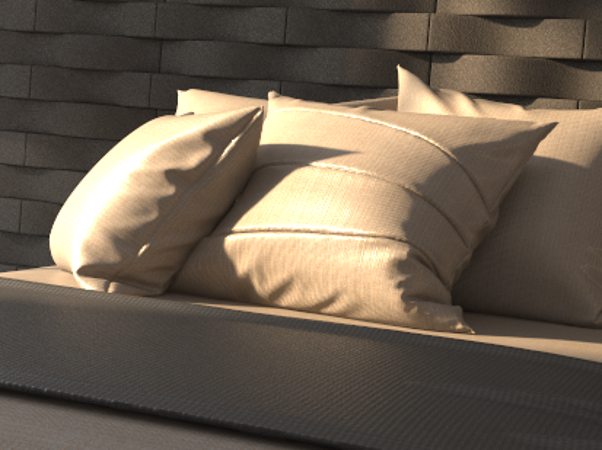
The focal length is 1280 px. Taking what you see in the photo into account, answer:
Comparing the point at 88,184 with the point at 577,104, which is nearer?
the point at 88,184

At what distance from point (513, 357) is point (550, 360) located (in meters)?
0.05

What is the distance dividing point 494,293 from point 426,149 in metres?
0.34

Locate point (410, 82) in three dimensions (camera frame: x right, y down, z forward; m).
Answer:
(0.24, -0.32, 2.85)

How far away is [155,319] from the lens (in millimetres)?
1979

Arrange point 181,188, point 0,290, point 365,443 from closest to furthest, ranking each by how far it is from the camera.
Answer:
point 365,443
point 0,290
point 181,188

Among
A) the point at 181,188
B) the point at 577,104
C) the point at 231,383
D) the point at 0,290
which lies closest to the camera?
the point at 231,383

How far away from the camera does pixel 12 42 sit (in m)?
3.81

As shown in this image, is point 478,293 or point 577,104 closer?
point 478,293

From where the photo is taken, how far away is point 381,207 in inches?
90.4

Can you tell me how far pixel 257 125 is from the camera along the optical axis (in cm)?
239

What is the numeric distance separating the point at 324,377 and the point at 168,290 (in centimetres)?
90

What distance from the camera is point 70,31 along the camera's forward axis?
373 cm

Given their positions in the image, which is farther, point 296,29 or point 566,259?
point 296,29

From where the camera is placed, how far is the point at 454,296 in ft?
8.34

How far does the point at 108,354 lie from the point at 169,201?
0.74 meters

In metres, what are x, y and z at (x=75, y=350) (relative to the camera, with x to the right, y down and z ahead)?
(-0.30, 0.17, 1.69)

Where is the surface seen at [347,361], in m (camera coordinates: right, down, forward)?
(0.06, 0.19, 1.74)

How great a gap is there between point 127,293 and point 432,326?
56 cm

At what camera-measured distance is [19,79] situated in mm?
3781

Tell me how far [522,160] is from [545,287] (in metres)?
0.25

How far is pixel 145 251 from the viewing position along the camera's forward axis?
93.5 inches

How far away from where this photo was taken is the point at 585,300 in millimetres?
2453
